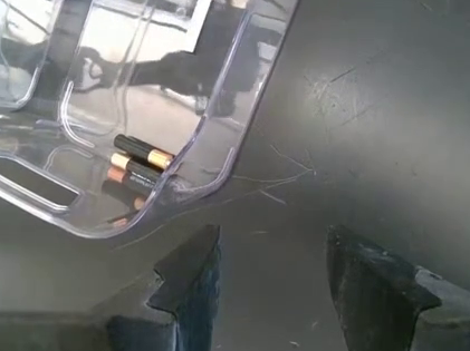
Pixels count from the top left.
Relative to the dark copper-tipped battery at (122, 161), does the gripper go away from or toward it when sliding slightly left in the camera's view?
Toward.
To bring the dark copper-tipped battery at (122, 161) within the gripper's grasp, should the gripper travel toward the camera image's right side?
No.
